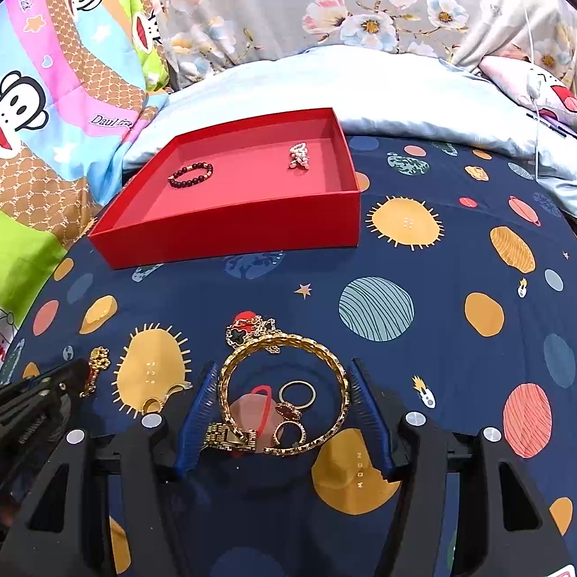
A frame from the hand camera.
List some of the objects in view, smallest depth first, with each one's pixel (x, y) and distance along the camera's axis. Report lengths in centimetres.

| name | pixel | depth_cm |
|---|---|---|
| gold ring | [153, 404] | 15.7 |
| red box | [284, 181] | 28.1 |

